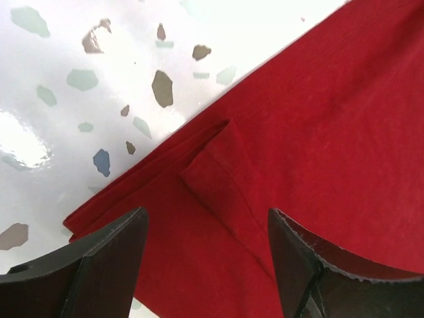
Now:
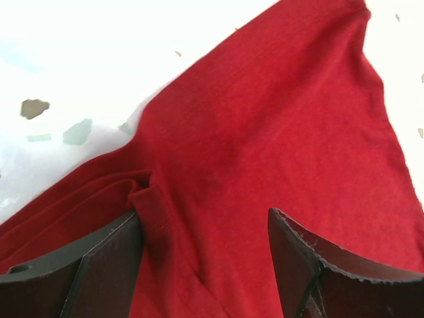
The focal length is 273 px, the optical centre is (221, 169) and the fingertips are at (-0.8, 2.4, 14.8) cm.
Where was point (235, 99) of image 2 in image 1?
[339, 62]
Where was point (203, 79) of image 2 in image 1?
[317, 43]
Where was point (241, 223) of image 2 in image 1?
[333, 177]
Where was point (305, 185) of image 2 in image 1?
[390, 151]
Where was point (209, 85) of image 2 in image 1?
[320, 49]
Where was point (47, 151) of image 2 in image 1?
[203, 87]
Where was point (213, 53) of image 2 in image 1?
[327, 21]
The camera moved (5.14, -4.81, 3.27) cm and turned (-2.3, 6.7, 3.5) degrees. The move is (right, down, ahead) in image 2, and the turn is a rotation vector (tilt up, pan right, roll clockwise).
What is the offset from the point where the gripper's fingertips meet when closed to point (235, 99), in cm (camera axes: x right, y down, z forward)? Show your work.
Match in image 1: (339, 62)
Lens distortion: small
Corrected for the turn = (339, 62) rotated by (2.3, -6.7, -3.5) degrees = (298, 48)
Shift in x = 298 − 235 = 63 px
Pixels from centre = 298 − 221 = 77 px
Depth = (focal length × move right − pixels from centre × move ahead) ÷ shift = (273 × 5.14 − 77 × 3.27) ÷ 63 = (1403.22 − 251.79) ÷ 63 = 1151.43 ÷ 63 = 18.3 cm
Right of the camera = (x − centre x) × depth ÷ focal length = (235 − 221) × 18.3 ÷ 273 = 0.9 cm
Down from the camera = (y − centre y) × depth ÷ focal length = (99 − 169) × 18.3 ÷ 273 = -4.7 cm
From the fingertips = (right, down, depth) − fingertips = (0.9, -4.7, 18.3) − (-0.8, 2.4, 14.8) = (1.7, -7.1, 3.5) cm
Between the fingers? no
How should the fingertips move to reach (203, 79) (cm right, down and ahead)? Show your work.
Match in image 1: (317, 43)
Lens distortion: small
Corrected for the turn = (317, 43) rotated by (2.3, -6.7, -3.5) degrees = (276, 29)
Shift in x = 276 − 203 = 73 px
Pixels from centre = 276 − 221 = 55 px
Depth = (focal length × move right − pixels from centre × move ahead) ÷ shift = (273 × 5.14 − 55 × 3.27) ÷ 73 = (1403.22 − 179.85) ÷ 73 = 1223.37 ÷ 73 = 16.8 cm
Right of the camera = (x − centre x) × depth ÷ focal length = (203 − 221) × 16.8 ÷ 273 = -1.1 cm
Down from the camera = (y − centre y) × depth ÷ focal length = (79 − 169) × 16.8 ÷ 273 = -5.5 cm
From the fingertips = (right, down, depth) − fingertips = (-1.1, -5.5, 16.8) − (-0.8, 2.4, 14.8) = (-0.3, -7.9, 2.0) cm
Between the fingers? no
